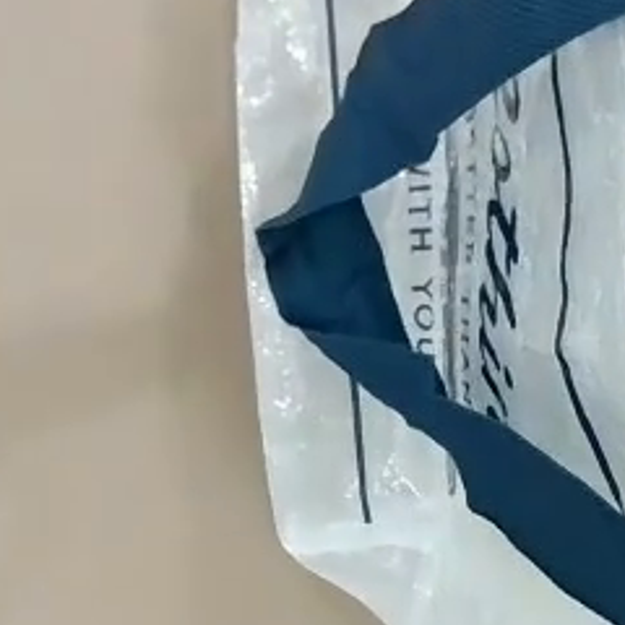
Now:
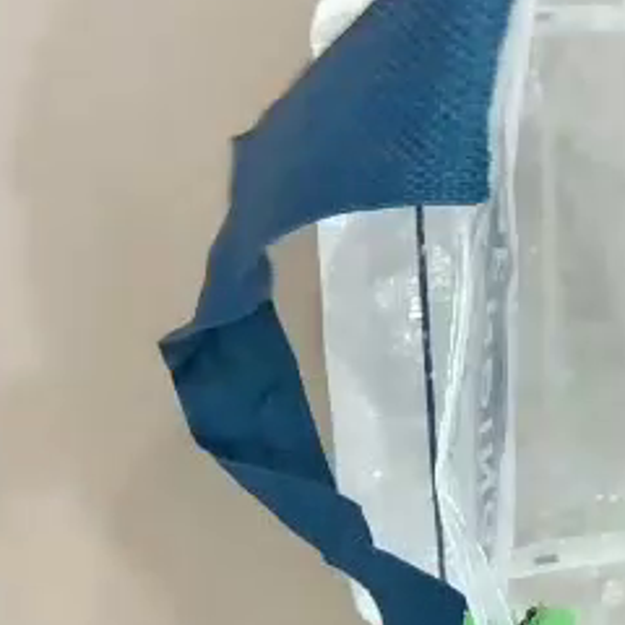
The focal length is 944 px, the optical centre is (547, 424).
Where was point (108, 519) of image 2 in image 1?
[141, 375]
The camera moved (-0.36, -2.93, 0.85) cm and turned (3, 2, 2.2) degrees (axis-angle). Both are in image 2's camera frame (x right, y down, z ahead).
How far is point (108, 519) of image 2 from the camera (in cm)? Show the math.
In image 1: (141, 375)
Lens distortion: too large to triangulate
Estimated depth ≈ 31.6 cm
